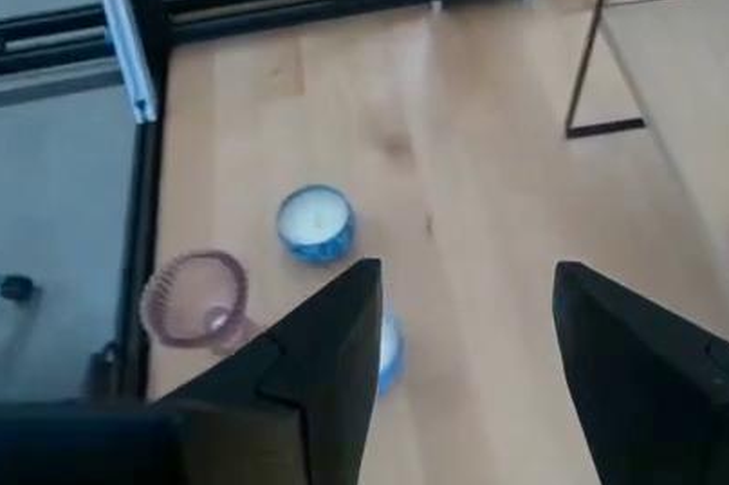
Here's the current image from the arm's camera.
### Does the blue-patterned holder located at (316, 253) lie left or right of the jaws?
It's left for the blue-patterned holder located at (316, 253).

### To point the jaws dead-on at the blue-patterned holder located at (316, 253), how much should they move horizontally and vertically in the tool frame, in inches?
It's 3.6 inches to the left and 6.1 inches down.

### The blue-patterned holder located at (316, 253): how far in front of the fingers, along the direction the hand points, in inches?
About 12.6 inches along the axis.

